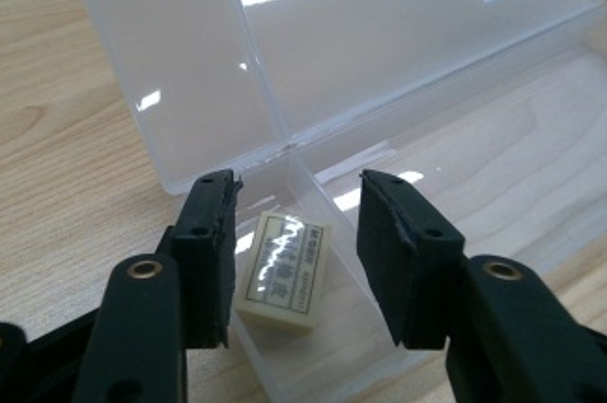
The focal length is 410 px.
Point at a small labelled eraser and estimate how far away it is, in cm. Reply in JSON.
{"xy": [279, 297], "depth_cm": 11.8}
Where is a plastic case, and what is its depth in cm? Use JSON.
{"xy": [445, 71], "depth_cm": 15.8}
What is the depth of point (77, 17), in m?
0.203
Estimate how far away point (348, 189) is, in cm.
14.9
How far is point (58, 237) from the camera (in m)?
0.137
